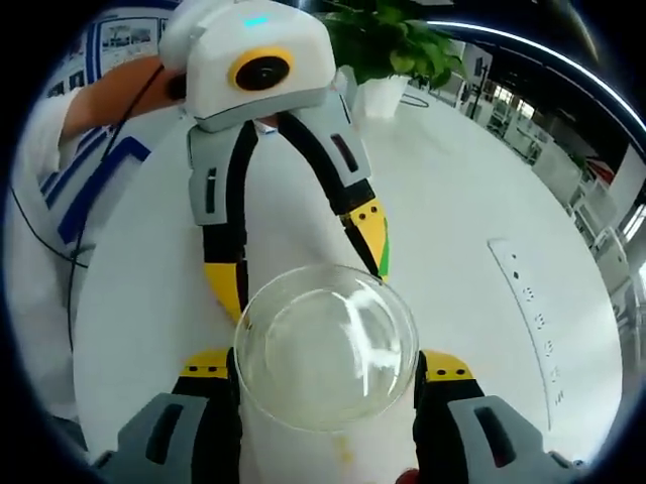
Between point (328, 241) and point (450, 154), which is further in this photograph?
point (450, 154)

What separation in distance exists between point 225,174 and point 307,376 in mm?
130

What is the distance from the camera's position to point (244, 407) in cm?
11.7

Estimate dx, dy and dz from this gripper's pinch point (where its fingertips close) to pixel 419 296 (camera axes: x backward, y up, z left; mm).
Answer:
(-57, 10, -70)

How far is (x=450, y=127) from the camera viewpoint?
20.17 inches

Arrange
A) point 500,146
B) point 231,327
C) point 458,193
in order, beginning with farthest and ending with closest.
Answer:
point 500,146
point 458,193
point 231,327

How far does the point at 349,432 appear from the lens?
4.30 inches

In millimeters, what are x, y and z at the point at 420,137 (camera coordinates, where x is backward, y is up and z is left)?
(-408, 252, -199)

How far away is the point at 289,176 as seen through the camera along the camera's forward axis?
273mm

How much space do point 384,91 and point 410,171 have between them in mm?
260

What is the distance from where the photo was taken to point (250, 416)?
0.113 metres

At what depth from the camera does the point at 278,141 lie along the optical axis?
1.094 feet

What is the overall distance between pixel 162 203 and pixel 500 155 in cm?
82.0

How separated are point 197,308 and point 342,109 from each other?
194 mm

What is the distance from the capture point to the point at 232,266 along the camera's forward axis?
119 millimetres

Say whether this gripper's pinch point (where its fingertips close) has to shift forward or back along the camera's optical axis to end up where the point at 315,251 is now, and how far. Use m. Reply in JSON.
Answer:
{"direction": "forward", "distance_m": 0.078}

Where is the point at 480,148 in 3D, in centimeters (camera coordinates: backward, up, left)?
(-44.8, 28.3, -42.0)

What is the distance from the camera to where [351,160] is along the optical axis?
4.64 inches

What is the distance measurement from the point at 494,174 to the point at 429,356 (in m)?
0.472

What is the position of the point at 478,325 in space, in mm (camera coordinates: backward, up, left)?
(-167, -76, -146)

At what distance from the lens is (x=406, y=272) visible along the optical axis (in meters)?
0.199

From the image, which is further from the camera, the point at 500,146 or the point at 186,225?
the point at 500,146

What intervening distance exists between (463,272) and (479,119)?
430.9cm

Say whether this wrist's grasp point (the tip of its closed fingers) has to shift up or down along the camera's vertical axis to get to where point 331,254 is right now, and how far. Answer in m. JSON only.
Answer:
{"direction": "up", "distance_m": 0.050}

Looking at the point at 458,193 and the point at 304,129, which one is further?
the point at 458,193

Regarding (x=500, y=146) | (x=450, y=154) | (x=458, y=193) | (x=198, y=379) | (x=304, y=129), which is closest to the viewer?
(x=198, y=379)

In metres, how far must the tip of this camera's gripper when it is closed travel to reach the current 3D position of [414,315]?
0.077
